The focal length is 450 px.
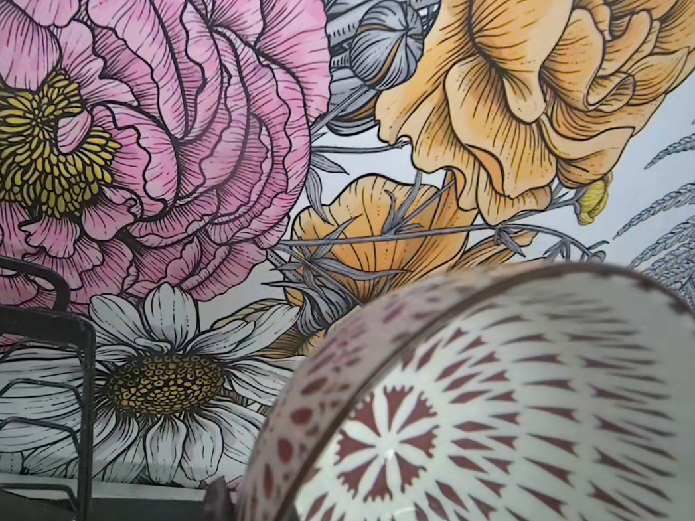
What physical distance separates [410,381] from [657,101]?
390 mm

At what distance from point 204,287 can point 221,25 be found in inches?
7.05

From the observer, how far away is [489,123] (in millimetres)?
365

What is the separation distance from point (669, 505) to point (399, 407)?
61 mm

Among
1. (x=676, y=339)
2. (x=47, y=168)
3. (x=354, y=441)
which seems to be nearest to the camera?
(x=676, y=339)

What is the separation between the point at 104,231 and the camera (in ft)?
0.935

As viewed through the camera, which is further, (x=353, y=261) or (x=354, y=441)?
(x=353, y=261)

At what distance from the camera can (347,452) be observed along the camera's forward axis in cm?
12.9

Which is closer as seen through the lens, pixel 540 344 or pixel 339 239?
pixel 540 344

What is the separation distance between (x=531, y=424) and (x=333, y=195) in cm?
23.4

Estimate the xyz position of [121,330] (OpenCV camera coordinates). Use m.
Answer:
(-0.184, 0.053, 0.333)

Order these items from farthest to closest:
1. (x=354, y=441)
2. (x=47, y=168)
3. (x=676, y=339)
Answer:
(x=47, y=168) → (x=354, y=441) → (x=676, y=339)

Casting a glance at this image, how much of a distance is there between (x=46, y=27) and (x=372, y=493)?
26.1cm

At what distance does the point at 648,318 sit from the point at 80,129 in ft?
0.908

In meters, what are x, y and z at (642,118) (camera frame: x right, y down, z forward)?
(0.228, -0.108, 0.421)

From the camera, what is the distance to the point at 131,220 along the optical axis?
0.289 meters

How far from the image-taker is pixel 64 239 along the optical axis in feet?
0.906

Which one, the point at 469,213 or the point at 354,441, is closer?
the point at 354,441

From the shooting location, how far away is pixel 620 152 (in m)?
0.432

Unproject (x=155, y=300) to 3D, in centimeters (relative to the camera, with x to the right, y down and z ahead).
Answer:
(-15.3, 3.0, 33.1)

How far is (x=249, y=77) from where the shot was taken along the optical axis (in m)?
0.274

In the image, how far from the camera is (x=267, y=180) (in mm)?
316

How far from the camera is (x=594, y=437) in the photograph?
130mm
